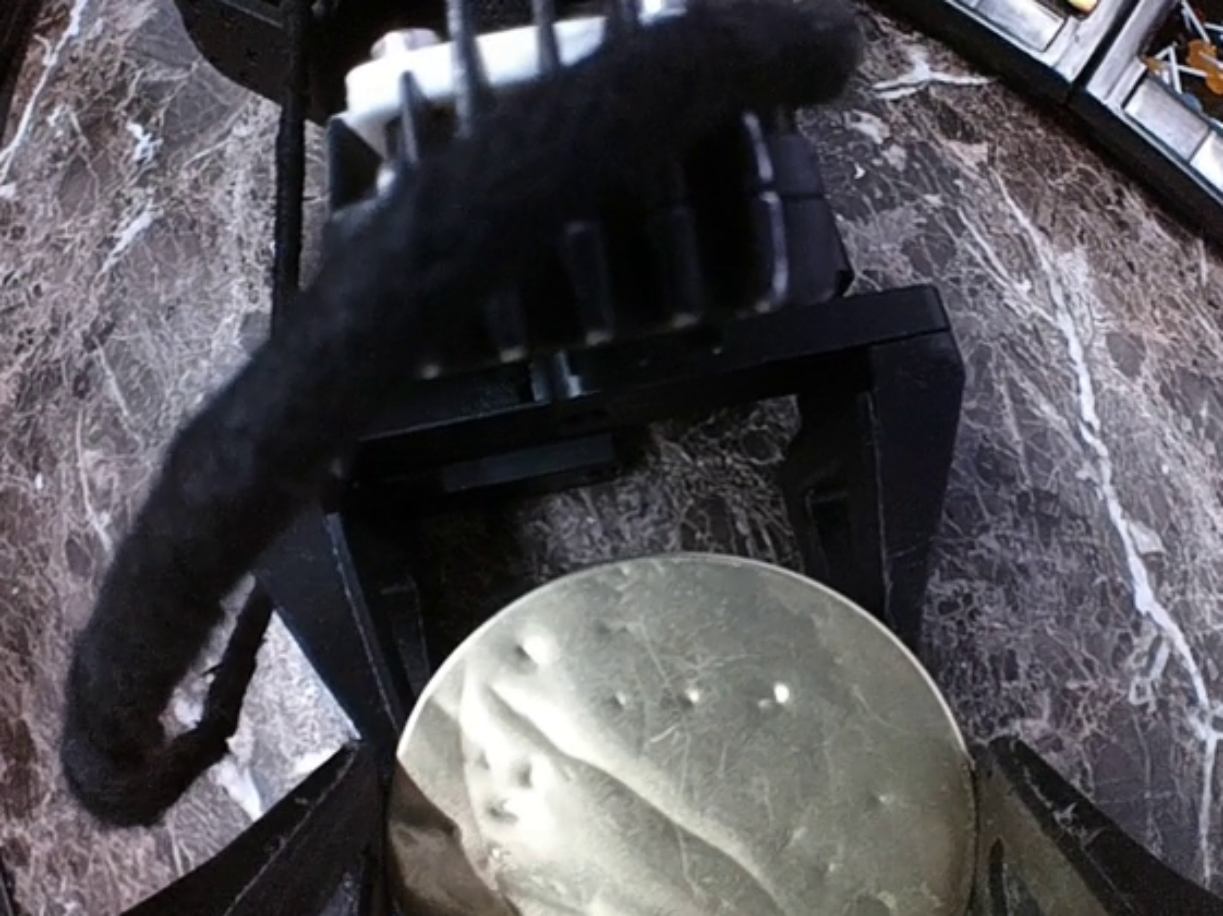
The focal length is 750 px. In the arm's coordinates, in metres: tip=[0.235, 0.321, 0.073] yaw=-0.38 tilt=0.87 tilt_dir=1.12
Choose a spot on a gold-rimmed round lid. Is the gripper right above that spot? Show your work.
Gold-rimmed round lid: at (681, 742)
Where the gripper would land: (679, 790)
Offset right in the image ≈ 0.000 m
Offset up in the image ≈ 0.006 m
Image right, in the arm's axes = (cos(yaw), sin(yaw)) = (cos(-0.38), sin(-0.38)) = (0.929, -0.371)
Image up, in the arm's axes = (-sin(yaw), cos(yaw)) = (0.371, 0.929)
Move = offset right × image right + offset up × image up = 0.000 × (0.929, -0.371) + 0.006 × (0.371, 0.929) = (0.002, 0.006) m
Goal = tip + move = (0.235, 0.321) + (0.002, 0.006) = (0.237, 0.327) m
Length of the move = √(0.002² + 0.006²) = 0.006 m
Lined up (within 0.02 m)? 0.006 < 0.02, so yes
